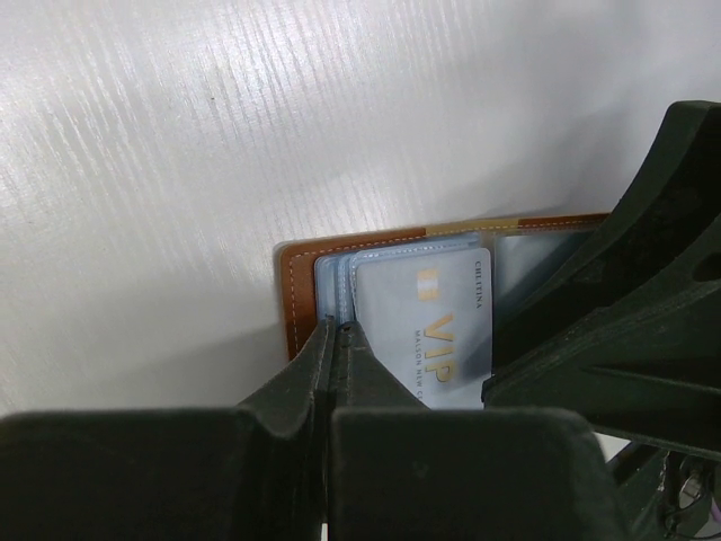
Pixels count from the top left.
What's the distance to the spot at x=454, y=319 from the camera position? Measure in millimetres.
It's about 165 mm away.
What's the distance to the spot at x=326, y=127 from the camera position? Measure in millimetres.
It's about 141 mm away.
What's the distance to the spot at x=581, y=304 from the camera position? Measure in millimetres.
It's about 167 mm away.
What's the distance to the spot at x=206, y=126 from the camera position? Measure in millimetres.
It's about 124 mm away.
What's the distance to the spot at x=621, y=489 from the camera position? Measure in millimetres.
It's about 300 mm away.
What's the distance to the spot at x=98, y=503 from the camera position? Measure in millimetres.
It's about 29 mm away.
